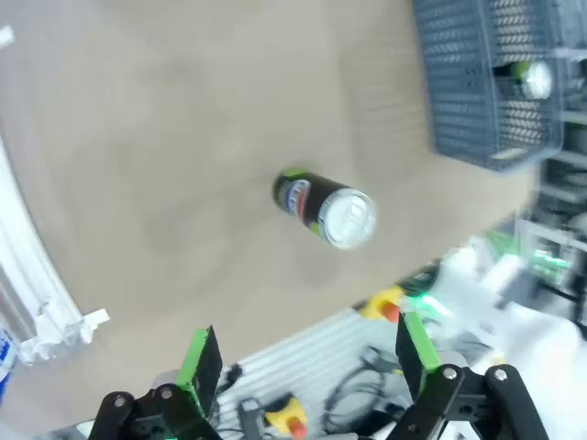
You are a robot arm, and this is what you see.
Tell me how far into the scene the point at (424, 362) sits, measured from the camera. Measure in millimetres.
107 millimetres

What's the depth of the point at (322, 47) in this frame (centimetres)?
36.4 centimetres

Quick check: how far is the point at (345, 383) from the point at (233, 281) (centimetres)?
53.7 centimetres

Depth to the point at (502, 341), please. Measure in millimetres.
575 millimetres

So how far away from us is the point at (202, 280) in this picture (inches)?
15.9 inches

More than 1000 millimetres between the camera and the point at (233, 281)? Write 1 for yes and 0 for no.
0

